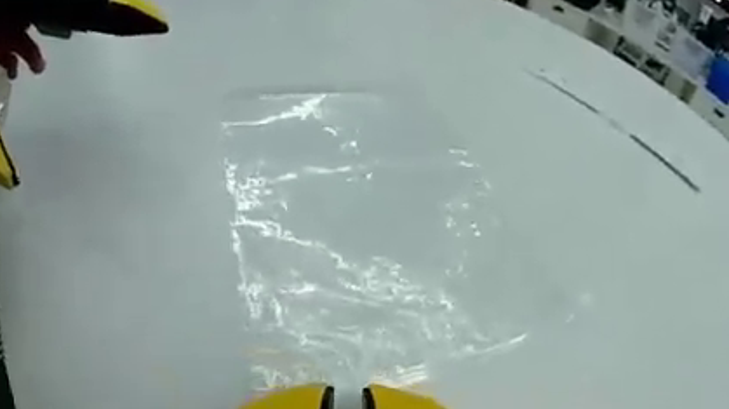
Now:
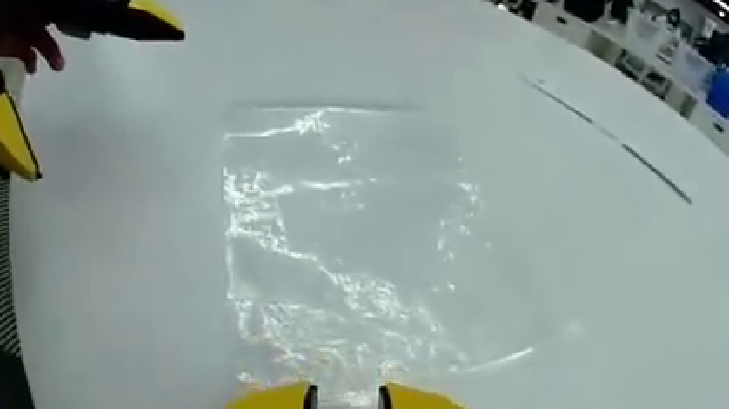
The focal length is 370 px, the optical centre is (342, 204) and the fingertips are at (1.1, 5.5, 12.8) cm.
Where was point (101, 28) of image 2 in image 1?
[82, 26]
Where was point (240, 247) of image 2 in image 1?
[246, 236]
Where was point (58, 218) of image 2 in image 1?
[46, 223]
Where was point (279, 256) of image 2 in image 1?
[287, 244]
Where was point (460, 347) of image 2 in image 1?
[475, 326]
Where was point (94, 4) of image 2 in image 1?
[74, 1]
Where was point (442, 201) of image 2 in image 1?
[447, 182]
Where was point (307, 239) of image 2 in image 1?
[314, 225]
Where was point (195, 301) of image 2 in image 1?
[196, 298]
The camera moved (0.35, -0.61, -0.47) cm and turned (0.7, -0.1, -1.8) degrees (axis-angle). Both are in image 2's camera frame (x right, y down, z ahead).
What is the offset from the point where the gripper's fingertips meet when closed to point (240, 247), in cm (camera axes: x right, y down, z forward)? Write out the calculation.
Match in image 1: (246, 236)
Lens distortion: small
With the camera's turn undone = (246, 236) rotated by (-0.7, 0.1, 1.8) degrees = (246, 238)
Parallax in y = 238 - 247 = -9 px, too small to triangulate
Estimated depth ≈ 18.6 cm
Right of the camera ≈ -5.3 cm
Down from the camera ≈ 2.2 cm
From the fingertips = (right, down, depth) - fingertips = (-5.3, 2.2, 18.6) - (1.1, 5.5, 12.8) = (-6.4, -3.3, 5.8) cm
Is that point where the fingertips would close? no
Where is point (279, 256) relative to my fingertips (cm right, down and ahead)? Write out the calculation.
Match in image 1: (287, 244)
Lens distortion: too large to triangulate
Estimated depth ≈ 18.5 cm
Right of the camera = (x - centre x) · depth / focal length = (279 - 342) · 18.5 / 370 = -3.1 cm
Down from the camera = (y - centre y) · depth / focal length = (256 - 204) · 18.5 / 370 = 2.6 cm
From the fingertips = (right, down, depth) - fingertips = (-3.1, 2.6, 18.5) - (1.1, 5.5, 12.8) = (-4.2, -2.9, 5.7) cm
Is that point where the fingertips would close? no
